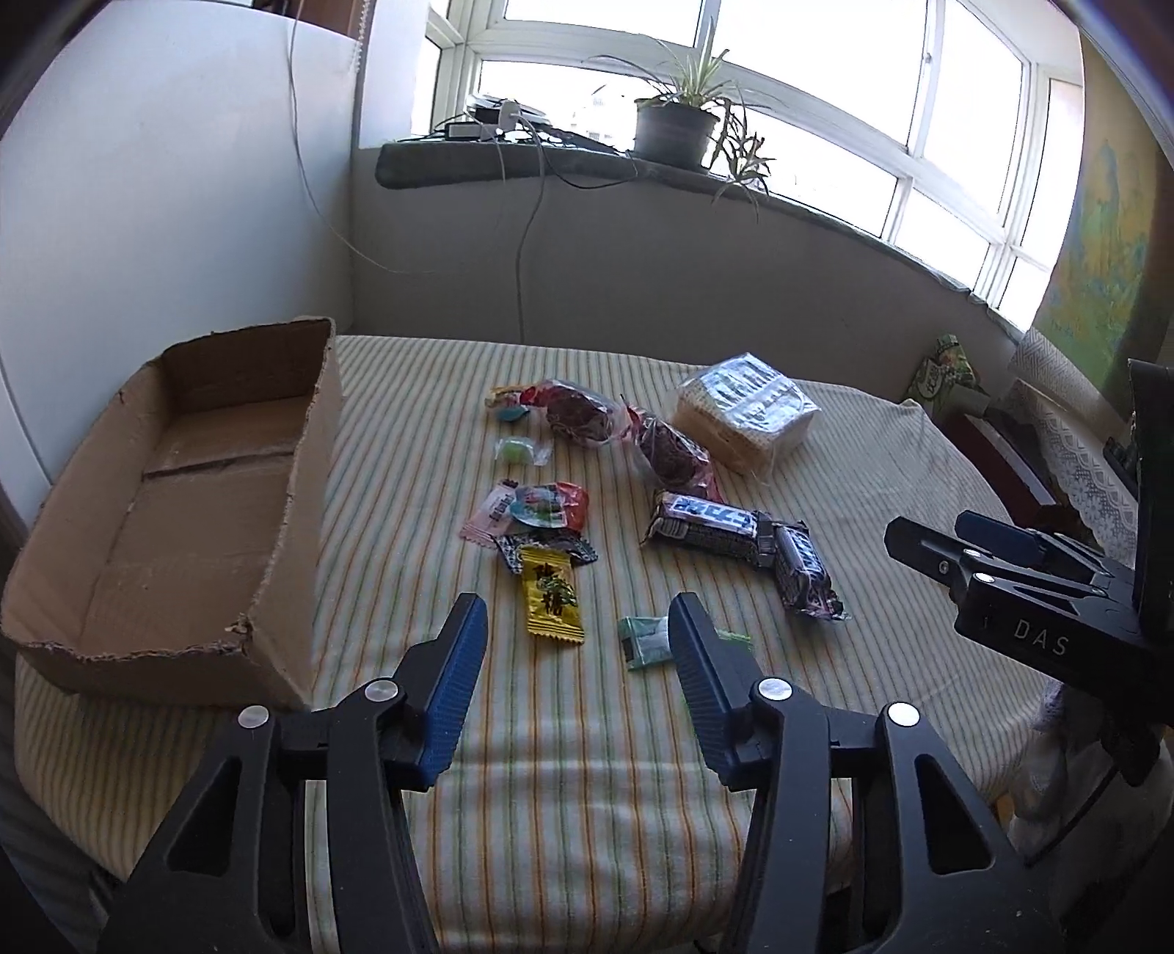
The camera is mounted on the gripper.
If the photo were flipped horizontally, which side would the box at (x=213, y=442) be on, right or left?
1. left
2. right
2. right
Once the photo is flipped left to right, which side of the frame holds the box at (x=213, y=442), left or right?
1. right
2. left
1. right
